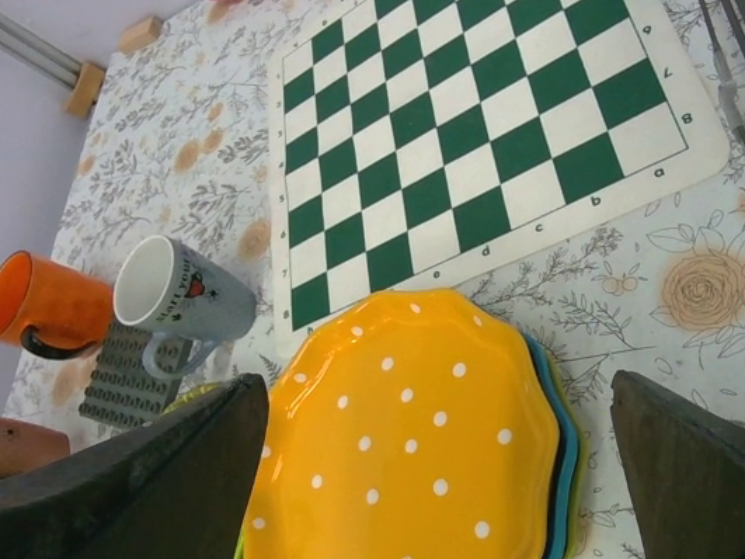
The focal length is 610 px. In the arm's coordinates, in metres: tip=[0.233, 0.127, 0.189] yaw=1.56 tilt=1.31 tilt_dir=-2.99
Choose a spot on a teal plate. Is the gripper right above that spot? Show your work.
Teal plate: at (561, 448)
Spot straight below the gripper: (643, 472)
Gap right in the picture ~ -0.023 m
Gap up in the picture ~ 0.007 m
Picture right, in the arm's axes = (cos(yaw), sin(yaw)) = (cos(1.56), sin(1.56)) = (0.011, 1.000)
Picture up, in the arm's axes = (-sin(yaw), cos(yaw)) = (-1.000, 0.011)
Move = gap right * picture right + gap up * picture up = -0.023 * (0.011, 1.000) + 0.007 * (-1.000, 0.011) = (-0.007, -0.023) m
New position = tip + move = (0.233, 0.127) + (-0.007, -0.023) = (0.226, 0.104) m
Distance to move = sqrt((-0.007)**2 + (-0.023)**2) = 0.024 m
Lined up (within 0.02 m)? 0.024 >= 0.02, so no
